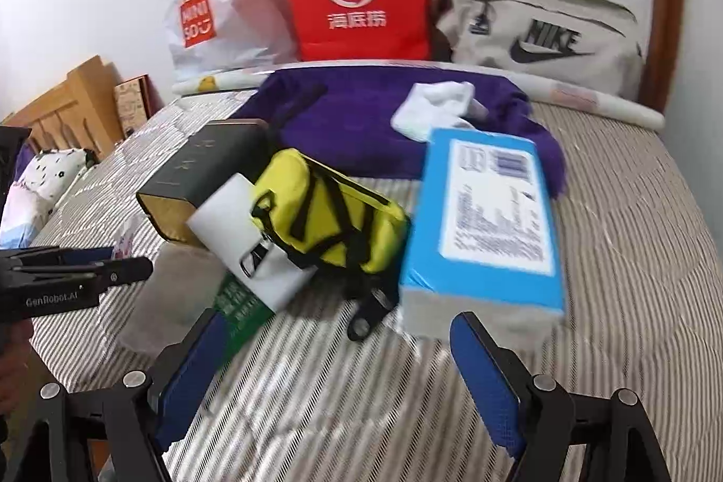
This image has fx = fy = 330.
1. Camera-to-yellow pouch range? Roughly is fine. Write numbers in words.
Twenty centimetres.
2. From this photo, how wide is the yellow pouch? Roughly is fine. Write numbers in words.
Ten centimetres.
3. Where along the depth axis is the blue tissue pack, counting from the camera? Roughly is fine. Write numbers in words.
Sixteen centimetres.
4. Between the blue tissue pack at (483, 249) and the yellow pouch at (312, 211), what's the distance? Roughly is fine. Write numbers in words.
Ten centimetres.
